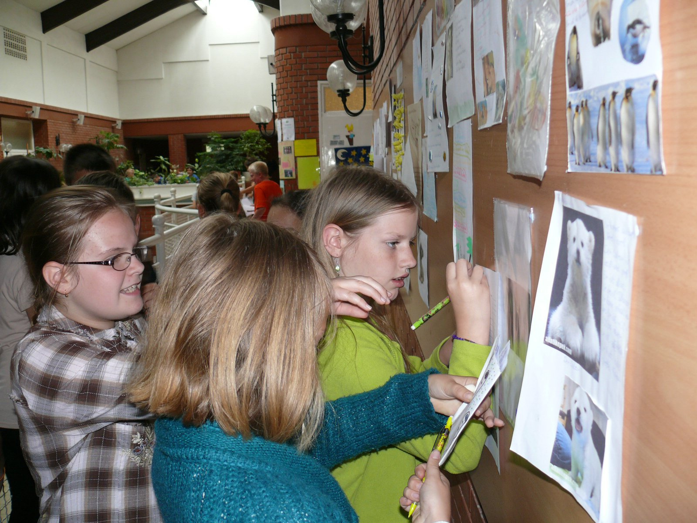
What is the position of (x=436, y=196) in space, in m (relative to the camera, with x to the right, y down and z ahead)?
(0.28, -0.21, 1.75)

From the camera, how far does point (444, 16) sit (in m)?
1.37

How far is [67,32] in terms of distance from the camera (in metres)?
16.3

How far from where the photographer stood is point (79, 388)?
1.36 metres

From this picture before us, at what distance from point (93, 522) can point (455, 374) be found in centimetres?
98

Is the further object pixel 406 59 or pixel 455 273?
pixel 406 59

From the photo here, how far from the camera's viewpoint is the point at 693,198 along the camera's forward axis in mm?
444

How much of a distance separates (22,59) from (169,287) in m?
16.6

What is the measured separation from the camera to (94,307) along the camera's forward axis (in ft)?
5.12

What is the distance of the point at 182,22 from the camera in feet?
62.5

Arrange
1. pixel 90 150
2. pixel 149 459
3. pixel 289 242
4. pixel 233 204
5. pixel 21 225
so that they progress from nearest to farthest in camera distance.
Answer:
pixel 289 242 → pixel 149 459 → pixel 21 225 → pixel 90 150 → pixel 233 204

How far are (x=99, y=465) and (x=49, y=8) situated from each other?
17.2m

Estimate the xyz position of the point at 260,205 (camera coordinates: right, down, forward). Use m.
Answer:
(-1.15, -0.73, 7.14)

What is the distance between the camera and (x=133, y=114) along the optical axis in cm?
1950

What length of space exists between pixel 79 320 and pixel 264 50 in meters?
18.9

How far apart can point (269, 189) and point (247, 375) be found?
6.41 meters

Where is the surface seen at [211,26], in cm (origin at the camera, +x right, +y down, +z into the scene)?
(-479, -818, 1905)

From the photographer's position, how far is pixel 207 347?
96 cm

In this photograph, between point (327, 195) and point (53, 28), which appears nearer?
point (327, 195)

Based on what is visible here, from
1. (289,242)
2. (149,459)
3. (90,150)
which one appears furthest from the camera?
(90,150)

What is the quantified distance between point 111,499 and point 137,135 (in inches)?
798

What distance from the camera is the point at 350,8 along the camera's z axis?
8.93ft

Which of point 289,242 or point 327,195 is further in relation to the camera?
point 327,195
